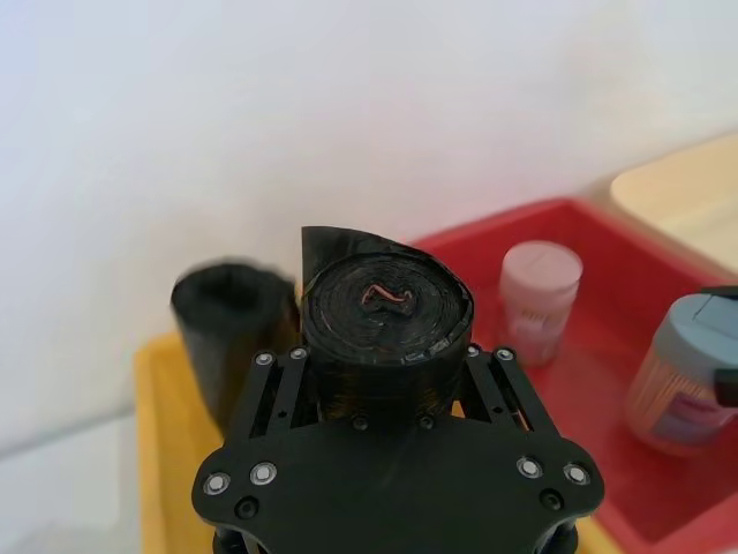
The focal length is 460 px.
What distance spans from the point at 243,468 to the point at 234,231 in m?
0.188

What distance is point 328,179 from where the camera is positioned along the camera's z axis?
0.956ft

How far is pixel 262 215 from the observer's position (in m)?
0.280

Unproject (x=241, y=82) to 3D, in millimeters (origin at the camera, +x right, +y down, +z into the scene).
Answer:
(-67, -104, 240)

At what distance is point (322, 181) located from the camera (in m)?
0.290

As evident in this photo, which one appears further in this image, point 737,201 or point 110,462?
point 737,201

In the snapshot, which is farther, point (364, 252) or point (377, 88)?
point (377, 88)

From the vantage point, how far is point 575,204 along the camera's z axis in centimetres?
39.6

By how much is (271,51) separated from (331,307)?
6.54 inches

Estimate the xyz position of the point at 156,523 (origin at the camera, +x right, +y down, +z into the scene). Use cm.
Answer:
(-9.7, 11.2, 20.7)

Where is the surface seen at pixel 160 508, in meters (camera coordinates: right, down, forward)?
(-0.098, 0.109, 0.214)

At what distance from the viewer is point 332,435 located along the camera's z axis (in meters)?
0.118

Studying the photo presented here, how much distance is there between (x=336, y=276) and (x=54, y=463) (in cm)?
28.6

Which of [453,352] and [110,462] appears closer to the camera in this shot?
[453,352]

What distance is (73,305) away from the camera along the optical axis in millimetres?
260

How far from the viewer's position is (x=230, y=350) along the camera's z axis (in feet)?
0.559

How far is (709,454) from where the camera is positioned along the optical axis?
288 millimetres

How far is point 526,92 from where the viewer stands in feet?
1.097

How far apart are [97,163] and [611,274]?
37.4 centimetres

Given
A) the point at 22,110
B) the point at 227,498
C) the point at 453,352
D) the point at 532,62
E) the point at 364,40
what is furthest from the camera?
the point at 532,62

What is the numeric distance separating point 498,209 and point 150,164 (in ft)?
0.875

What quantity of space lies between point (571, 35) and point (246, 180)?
0.257 m

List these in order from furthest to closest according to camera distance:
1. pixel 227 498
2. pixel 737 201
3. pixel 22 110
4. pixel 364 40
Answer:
pixel 737 201 > pixel 364 40 > pixel 22 110 > pixel 227 498
